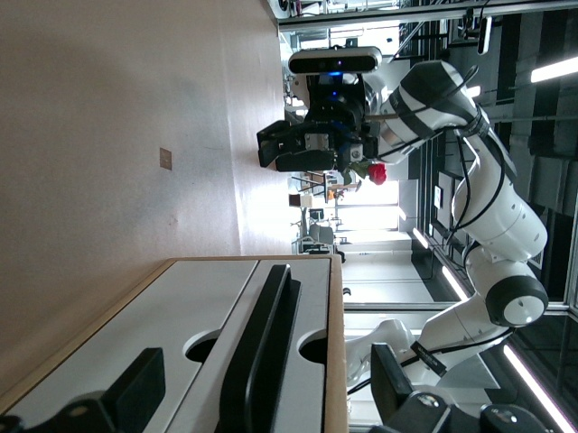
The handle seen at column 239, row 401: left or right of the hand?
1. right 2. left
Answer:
2. left
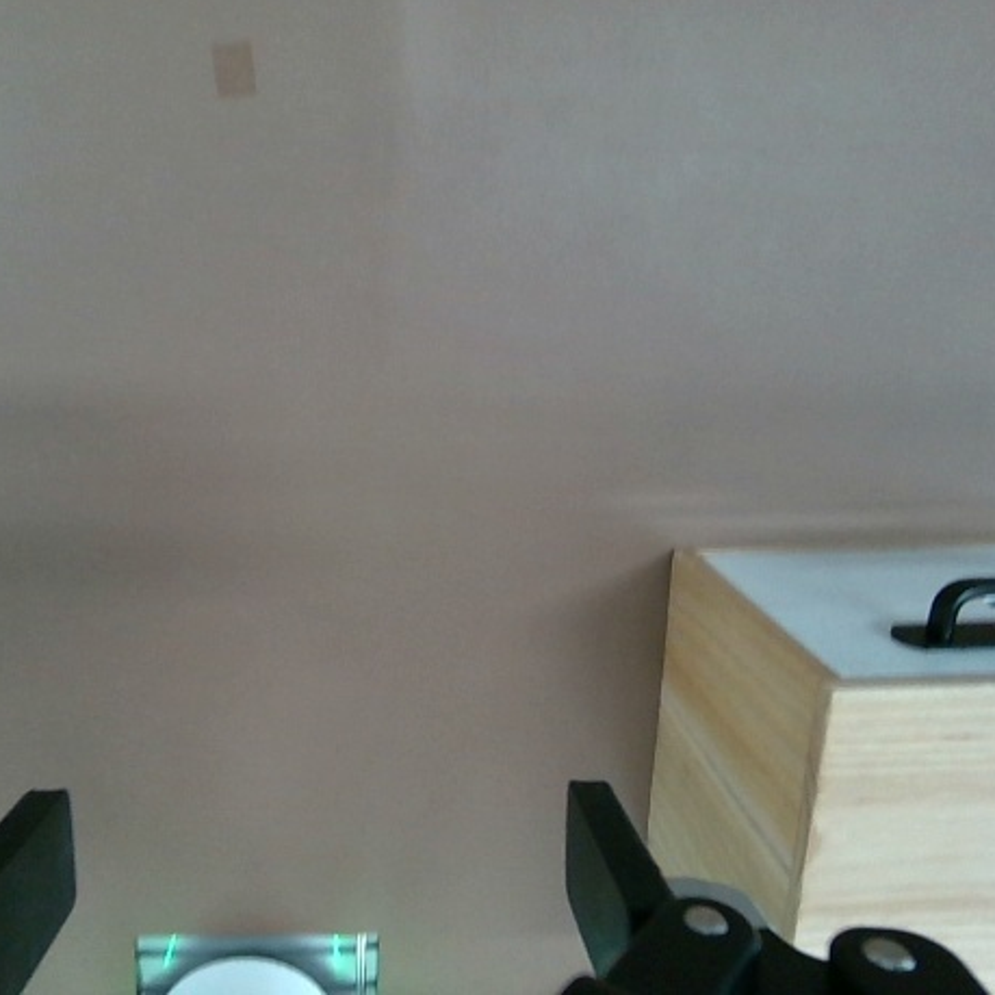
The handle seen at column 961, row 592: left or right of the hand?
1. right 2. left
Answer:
1. right
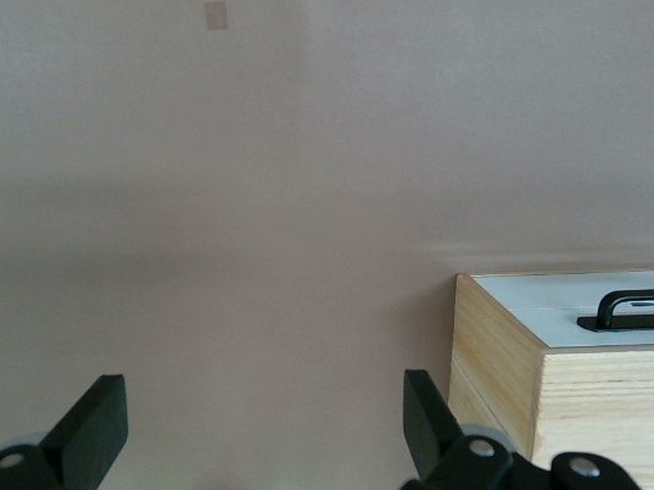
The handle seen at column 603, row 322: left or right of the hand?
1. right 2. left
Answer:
1. right
